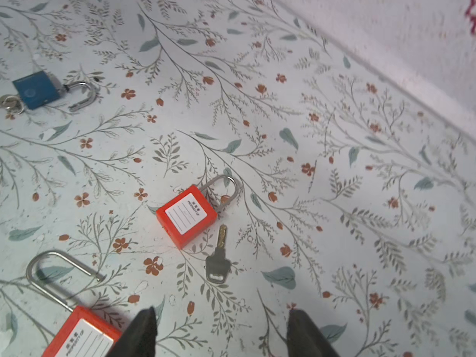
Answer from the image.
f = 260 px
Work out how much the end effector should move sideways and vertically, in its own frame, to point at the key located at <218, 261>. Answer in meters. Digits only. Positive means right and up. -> -0.002, -0.090
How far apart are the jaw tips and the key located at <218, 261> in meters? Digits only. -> 0.154
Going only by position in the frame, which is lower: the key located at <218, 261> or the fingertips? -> the fingertips
